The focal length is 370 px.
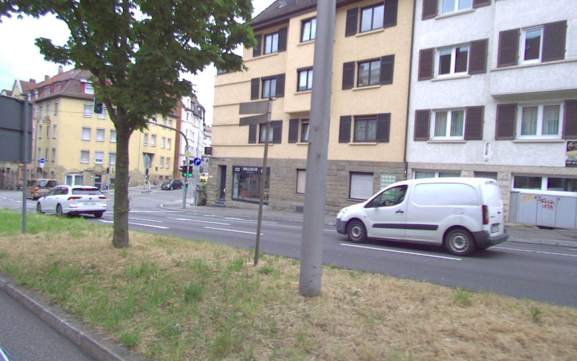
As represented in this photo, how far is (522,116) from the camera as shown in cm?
1536

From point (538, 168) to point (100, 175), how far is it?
55.2 metres

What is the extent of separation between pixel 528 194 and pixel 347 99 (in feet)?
47.9

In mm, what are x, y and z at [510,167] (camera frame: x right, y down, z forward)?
(9406, -522, 15402)

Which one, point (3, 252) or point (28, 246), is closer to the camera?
point (3, 252)

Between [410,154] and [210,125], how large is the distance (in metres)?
16.7

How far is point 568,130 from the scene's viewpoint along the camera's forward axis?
46.3 ft

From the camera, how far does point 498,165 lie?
618 inches

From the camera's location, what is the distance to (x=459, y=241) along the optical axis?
819cm

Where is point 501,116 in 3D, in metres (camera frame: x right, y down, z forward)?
(9.17, -2.66, 15.63)

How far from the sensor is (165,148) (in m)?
63.7

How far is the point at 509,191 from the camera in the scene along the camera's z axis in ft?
25.0

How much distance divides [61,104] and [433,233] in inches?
2272

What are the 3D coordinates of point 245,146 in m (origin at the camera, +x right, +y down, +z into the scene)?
(-3.06, -2.39, 26.90)

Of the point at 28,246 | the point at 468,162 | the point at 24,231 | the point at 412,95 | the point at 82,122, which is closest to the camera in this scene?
the point at 28,246

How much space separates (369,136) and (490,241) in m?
13.3

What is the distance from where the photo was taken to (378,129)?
19.6 m

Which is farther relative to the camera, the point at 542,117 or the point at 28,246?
the point at 542,117

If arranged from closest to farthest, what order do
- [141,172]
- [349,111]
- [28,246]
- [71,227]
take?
[28,246]
[71,227]
[349,111]
[141,172]

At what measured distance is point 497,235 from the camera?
7.65m

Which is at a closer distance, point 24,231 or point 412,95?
point 24,231

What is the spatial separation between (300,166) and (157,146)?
4435 centimetres

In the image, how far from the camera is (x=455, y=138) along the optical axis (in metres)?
17.1
